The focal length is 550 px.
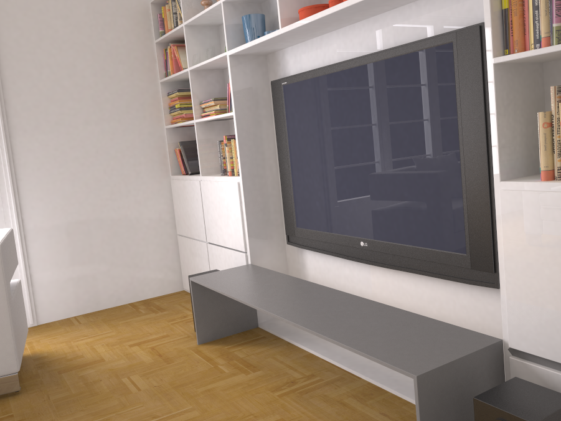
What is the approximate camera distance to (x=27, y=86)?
4.18 metres

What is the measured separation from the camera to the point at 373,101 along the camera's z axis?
2720 millimetres

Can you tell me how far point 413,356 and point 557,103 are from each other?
0.98 m

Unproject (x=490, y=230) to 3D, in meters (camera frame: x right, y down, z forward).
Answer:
(0.85, 0.08, 2.23)

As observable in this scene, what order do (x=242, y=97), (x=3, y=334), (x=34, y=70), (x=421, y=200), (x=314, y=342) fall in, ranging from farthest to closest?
1. (x=34, y=70)
2. (x=242, y=97)
3. (x=314, y=342)
4. (x=3, y=334)
5. (x=421, y=200)

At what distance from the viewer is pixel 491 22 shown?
1850 millimetres

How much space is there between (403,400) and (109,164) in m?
3.05

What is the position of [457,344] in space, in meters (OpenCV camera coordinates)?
(0.65, 0.49, 2.01)

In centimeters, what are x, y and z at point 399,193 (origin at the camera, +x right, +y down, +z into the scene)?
(58, -8, 266)

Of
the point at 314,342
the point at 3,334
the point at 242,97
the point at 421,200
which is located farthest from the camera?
the point at 242,97

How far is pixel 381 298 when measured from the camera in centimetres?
303

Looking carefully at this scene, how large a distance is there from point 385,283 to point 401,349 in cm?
97

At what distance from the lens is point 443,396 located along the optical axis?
1868mm

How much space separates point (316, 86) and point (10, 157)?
245cm

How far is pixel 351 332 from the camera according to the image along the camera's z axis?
2246mm

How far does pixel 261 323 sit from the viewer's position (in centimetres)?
376

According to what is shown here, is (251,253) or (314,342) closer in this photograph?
(314,342)

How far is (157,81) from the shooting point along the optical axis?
15.4 ft

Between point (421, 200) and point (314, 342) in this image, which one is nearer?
point (421, 200)

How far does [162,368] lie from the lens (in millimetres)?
3215

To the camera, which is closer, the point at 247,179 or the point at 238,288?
the point at 238,288

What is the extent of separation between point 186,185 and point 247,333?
141 centimetres

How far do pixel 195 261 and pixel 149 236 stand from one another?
50 centimetres
